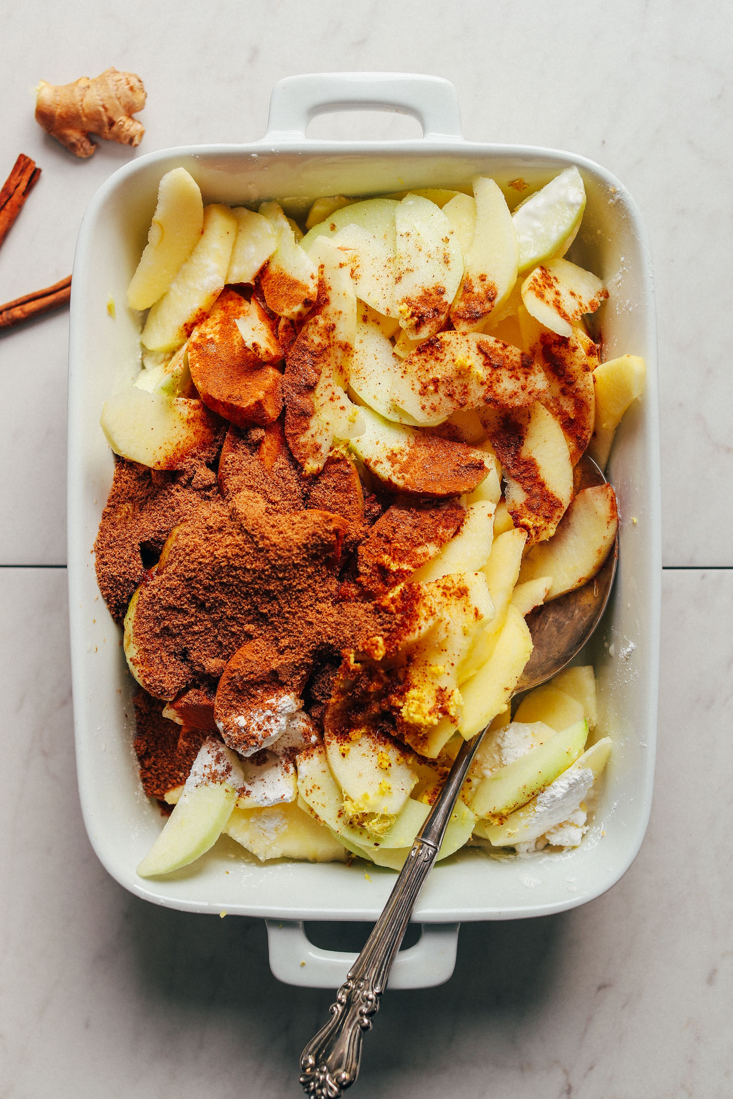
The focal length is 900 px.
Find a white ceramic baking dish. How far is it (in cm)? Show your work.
Pixel: (609, 646)
Endpoints: (339, 79), (391, 983)
Size in the image = √((391 − 339)² + (983 − 79)²) = 905 px
Physical size ≈ 35.6 cm
Depth = focal length × physical size ÷ size in the image = 900 × 35.6 ÷ 905 = 35.4 cm
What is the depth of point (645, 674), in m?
0.355
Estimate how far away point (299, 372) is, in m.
0.355
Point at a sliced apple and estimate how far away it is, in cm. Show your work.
Pixel: (487, 259)
Endpoints: (475, 330), (498, 187)
Size in the image = √((498 − 475)² + (330 − 187)²) = 145 px
Physical size ≈ 5.7 cm
Depth = focal length × physical size ÷ size in the image = 900 × 5.7 ÷ 145 = 35.4 cm
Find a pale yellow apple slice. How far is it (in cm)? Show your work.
Pixel: (564, 379)
Endpoints: (523, 307), (587, 445)
Size in the image = √((587 − 523)² + (445 − 307)²) = 152 px
Physical size ≈ 6.1 cm
Depth = focal length × physical size ÷ size in the image = 900 × 6.1 ÷ 152 = 36.1 cm
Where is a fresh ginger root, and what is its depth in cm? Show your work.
Pixel: (92, 110)
Endpoints: (35, 115), (144, 104)
Size in the image = √((144 − 35)² + (115 − 104)²) = 110 px
Physical size ≈ 5.0 cm
Depth = focal length × physical size ÷ size in the image = 900 × 5.0 ÷ 110 = 40.9 cm
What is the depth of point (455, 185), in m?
0.366
